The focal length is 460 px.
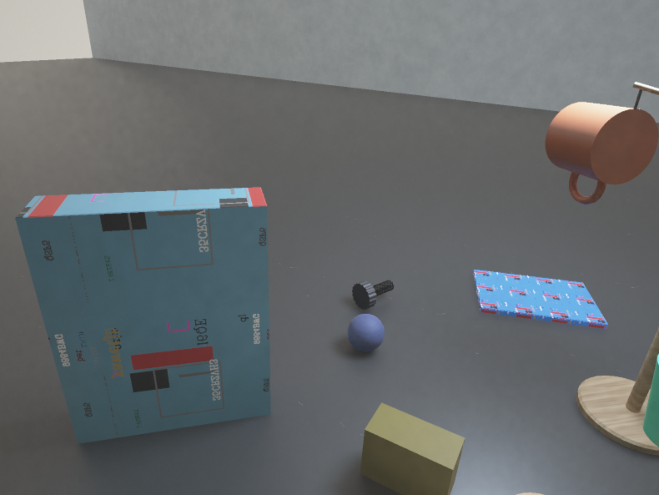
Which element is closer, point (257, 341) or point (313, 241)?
point (257, 341)

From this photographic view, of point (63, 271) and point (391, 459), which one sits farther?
point (391, 459)

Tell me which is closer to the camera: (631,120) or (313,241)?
(631,120)

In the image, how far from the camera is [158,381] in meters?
0.53

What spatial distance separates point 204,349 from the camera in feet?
1.72

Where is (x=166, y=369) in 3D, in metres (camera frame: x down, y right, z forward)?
(0.137, -0.183, 0.522)

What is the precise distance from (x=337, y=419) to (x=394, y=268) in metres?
0.42

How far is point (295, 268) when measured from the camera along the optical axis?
93.7cm

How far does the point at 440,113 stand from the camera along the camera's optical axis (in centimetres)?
265.1

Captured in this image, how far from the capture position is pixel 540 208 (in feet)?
4.30

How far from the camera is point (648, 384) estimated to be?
579 millimetres

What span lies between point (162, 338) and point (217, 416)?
135 mm

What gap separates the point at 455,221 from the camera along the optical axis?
119.6 cm

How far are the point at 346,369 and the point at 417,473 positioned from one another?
8.48 inches

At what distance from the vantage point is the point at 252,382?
56.0 cm

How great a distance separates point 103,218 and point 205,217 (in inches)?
3.63

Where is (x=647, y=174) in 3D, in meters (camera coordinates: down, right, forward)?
(-0.266, 1.152, 1.679)
